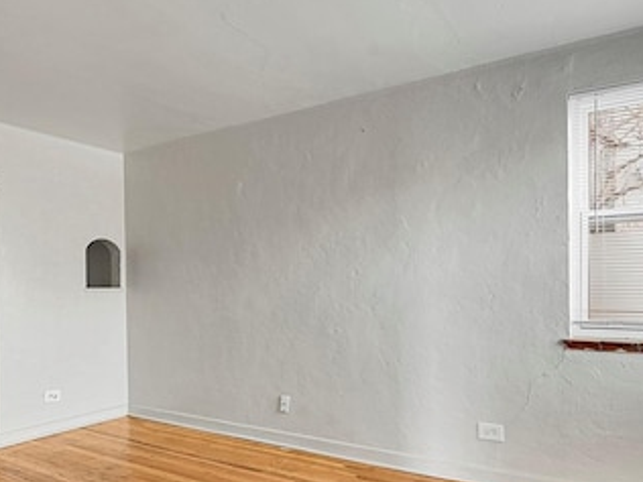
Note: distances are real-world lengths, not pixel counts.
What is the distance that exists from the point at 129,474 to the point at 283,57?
2750mm

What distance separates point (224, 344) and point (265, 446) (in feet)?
2.92

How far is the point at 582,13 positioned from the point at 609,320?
1559 millimetres

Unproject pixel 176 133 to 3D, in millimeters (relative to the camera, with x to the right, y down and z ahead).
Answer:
(-1220, -878, 4530)

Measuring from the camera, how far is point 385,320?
11.5ft

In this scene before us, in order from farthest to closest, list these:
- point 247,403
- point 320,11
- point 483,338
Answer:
point 247,403 > point 483,338 > point 320,11

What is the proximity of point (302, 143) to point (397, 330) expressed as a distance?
5.08ft

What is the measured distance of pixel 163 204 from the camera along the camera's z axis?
4777 mm

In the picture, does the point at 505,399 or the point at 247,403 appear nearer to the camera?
the point at 505,399

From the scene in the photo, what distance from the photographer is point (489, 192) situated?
3195 mm

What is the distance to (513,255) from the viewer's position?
10.1ft

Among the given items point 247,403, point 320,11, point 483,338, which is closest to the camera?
point 320,11

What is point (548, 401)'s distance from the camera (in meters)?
2.91

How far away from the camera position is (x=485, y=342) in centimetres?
313

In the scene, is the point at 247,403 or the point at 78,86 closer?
the point at 78,86

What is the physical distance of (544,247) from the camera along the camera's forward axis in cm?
299

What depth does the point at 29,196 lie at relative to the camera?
4.31 meters

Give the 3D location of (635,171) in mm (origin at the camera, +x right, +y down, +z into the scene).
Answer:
(1659, -350, 2882)

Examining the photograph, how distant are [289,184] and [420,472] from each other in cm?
222

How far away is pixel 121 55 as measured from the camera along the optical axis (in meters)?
3.04

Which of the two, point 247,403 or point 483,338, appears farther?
point 247,403

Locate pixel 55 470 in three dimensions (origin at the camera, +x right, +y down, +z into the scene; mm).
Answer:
(-1759, 1529, 3354)

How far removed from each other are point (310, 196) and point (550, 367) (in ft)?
6.46
